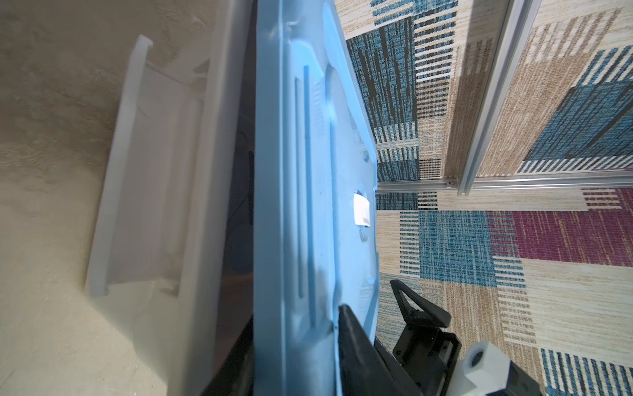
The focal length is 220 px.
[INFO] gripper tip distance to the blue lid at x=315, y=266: 0.03 m.
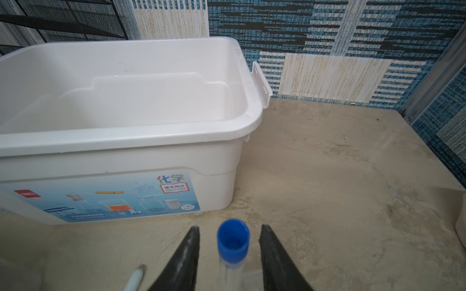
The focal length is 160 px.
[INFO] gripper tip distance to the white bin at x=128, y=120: 0.35 m.
